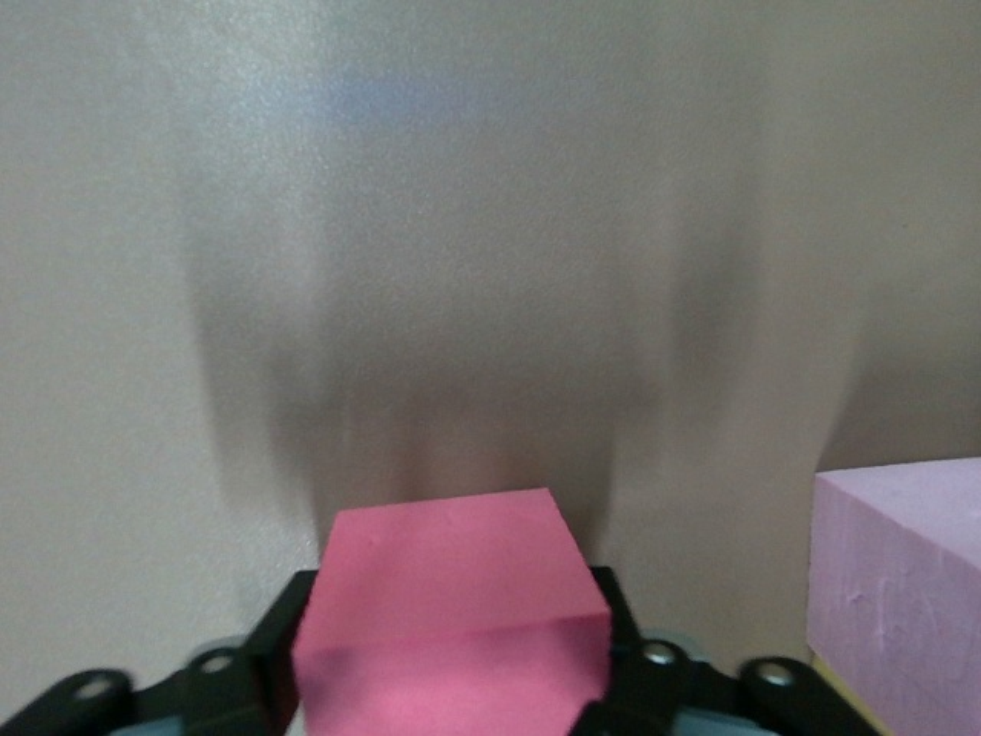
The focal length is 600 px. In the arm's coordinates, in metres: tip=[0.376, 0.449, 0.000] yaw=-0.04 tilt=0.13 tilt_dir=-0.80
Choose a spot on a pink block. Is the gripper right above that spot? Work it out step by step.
Pink block: pixel (457, 614)
Spot straight below the gripper: (455, 586)
Gap right in the image ≈ 0.000 m
Gap up in the image ≈ 0.022 m, after correcting for the viewing angle (in raw pixels, the point is below the landing spot)
Image right, in the arm's axes = (cos(yaw), sin(yaw)) = (cos(-0.04), sin(-0.04)) = (0.999, -0.040)
Image up, in the arm's axes = (-sin(yaw), cos(yaw)) = (0.040, 0.999)
Move = gap right × image right + gap up × image up = 0.000 × (0.999, -0.040) + 0.022 × (0.040, 0.999) = (0.001, 0.022) m
Target = tip + move = (0.376, 0.449) + (0.001, 0.022) = (0.377, 0.471) m
Length of the move = √(0.001² + 0.022²) = 0.022 m
Lined up (within 0.02 m)? 0.022 ≥ 0.02, so no
